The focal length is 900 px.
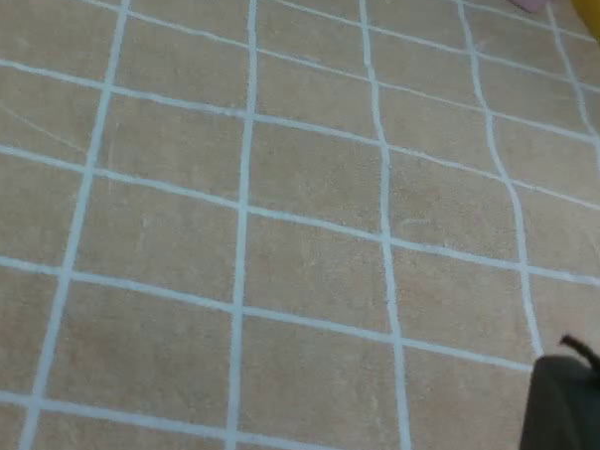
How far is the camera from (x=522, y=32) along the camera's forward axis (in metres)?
0.396

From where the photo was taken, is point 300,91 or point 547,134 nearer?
point 300,91

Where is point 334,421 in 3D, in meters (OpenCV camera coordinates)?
(0.009, 0.051, 0.235)

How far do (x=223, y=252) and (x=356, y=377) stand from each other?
5.1cm

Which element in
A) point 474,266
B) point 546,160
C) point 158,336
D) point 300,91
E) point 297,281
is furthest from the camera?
point 546,160

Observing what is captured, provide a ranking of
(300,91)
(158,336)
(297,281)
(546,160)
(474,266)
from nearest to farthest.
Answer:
(158,336) → (297,281) → (474,266) → (300,91) → (546,160)

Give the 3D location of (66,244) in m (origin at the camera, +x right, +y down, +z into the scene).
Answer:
(-0.063, 0.005, 0.238)

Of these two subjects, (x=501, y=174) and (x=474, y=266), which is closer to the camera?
(x=474, y=266)

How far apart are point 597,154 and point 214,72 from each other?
15.5 cm

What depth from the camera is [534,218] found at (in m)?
0.317

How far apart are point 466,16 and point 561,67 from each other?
0.045 m

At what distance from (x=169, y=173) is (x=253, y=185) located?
27mm

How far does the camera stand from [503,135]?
1.122 feet

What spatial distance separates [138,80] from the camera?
0.949 ft

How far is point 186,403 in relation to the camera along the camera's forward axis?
222 millimetres

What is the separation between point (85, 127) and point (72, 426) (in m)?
0.099

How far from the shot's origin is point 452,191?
1.016 feet

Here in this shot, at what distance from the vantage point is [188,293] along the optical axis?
243 mm

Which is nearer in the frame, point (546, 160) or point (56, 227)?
point (56, 227)

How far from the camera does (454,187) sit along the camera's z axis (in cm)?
31.1

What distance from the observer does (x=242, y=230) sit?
0.868 feet

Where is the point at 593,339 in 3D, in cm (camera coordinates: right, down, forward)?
(9.1, 3.6, 29.0)

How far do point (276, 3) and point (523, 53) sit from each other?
0.365 ft
